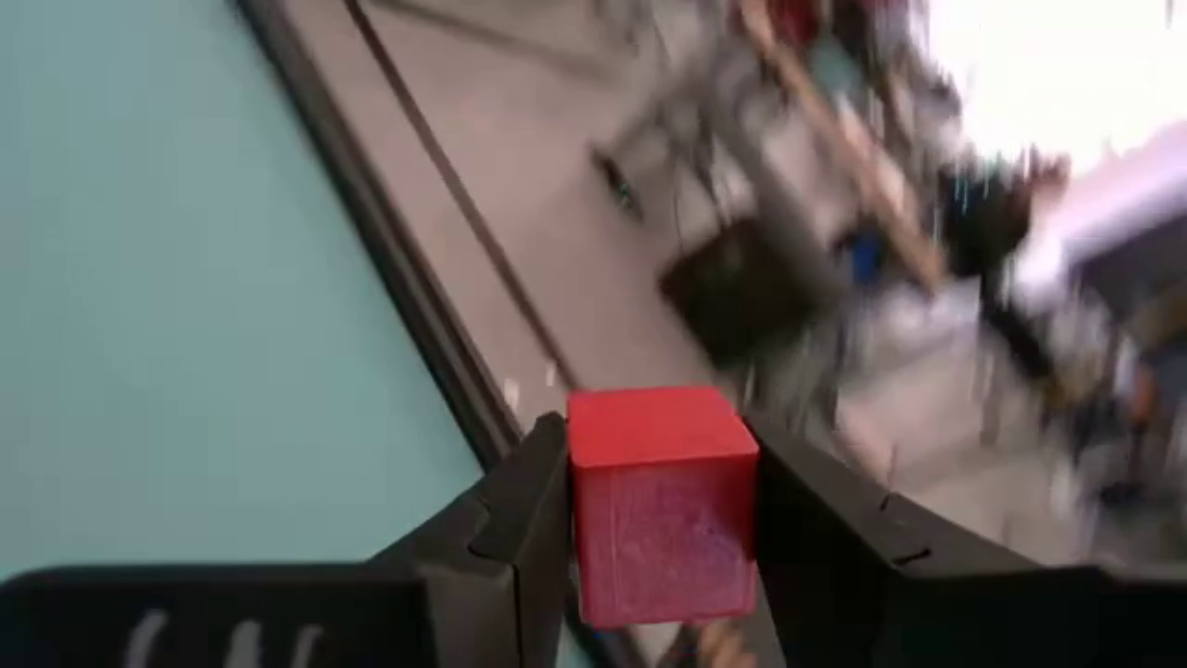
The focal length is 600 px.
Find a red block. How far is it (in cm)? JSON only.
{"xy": [661, 444], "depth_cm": 9.1}
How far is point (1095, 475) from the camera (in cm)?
282.2
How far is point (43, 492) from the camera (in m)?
0.16
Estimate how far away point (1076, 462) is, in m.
2.84
